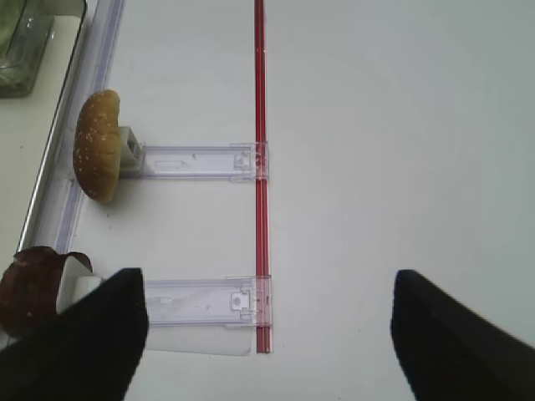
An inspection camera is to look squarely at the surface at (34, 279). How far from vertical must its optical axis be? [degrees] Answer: 8
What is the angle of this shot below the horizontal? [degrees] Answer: 64
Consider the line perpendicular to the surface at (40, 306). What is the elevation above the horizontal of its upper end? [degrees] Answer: 72
